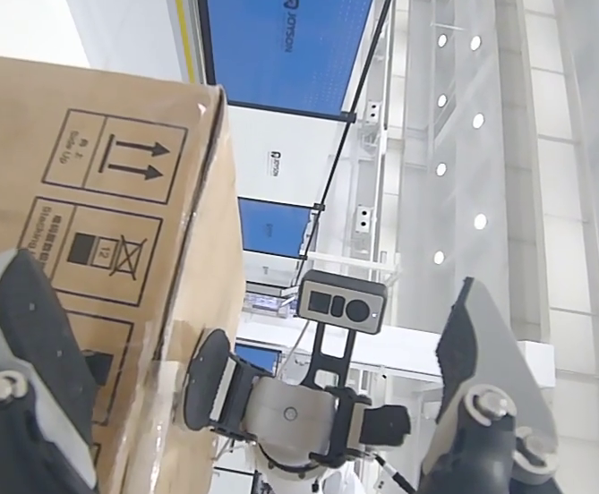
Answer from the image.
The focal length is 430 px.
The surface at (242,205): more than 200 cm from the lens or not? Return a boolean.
True
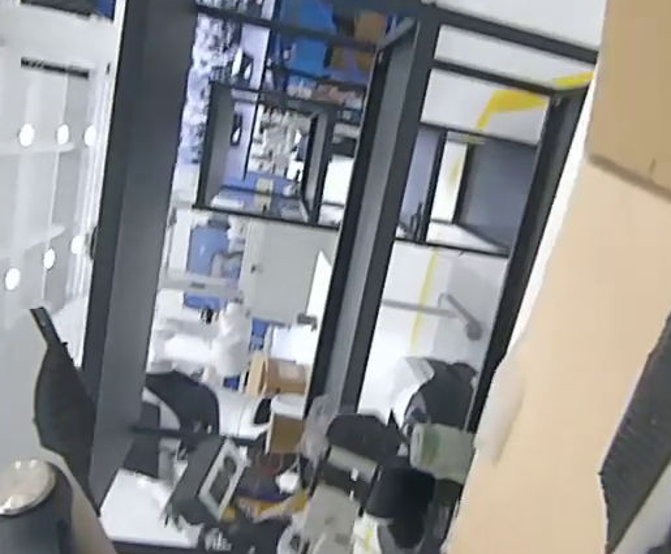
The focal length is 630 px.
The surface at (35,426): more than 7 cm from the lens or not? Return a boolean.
True
